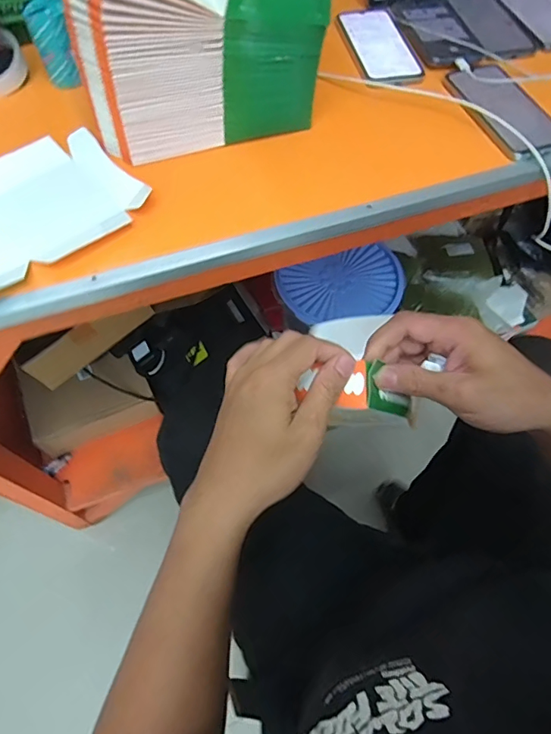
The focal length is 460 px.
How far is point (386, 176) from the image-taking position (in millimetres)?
603

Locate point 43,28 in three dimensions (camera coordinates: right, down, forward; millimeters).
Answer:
(-277, -405, 525)

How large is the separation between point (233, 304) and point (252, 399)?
2.446ft

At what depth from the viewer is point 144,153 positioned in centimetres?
50.3

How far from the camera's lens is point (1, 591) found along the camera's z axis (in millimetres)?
1001

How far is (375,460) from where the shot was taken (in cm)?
120.8

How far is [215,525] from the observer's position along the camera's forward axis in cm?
29.9

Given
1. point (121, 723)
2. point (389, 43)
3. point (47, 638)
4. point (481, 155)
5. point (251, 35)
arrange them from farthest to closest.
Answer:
1. point (47, 638)
2. point (389, 43)
3. point (481, 155)
4. point (251, 35)
5. point (121, 723)

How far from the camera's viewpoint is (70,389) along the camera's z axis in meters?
0.954

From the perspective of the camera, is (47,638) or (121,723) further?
(47,638)

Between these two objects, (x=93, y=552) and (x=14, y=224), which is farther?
(x=93, y=552)

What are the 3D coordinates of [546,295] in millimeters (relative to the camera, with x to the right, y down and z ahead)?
(638, -170, 1111)

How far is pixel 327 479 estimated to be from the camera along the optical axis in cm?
122.0

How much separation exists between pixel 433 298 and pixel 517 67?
47.3 centimetres

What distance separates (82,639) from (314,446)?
1.041m

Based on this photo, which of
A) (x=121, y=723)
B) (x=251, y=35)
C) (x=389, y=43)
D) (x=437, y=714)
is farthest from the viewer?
(x=389, y=43)

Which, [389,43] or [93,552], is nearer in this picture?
[389,43]

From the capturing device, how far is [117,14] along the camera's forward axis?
1.259 ft

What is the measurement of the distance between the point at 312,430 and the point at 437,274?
2.991ft

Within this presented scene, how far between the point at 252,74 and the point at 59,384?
2.237 feet

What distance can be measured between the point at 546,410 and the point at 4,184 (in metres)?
0.557

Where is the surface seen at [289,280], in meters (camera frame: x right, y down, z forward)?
(0.027, -0.165, 0.878)

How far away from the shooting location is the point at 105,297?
1.494ft
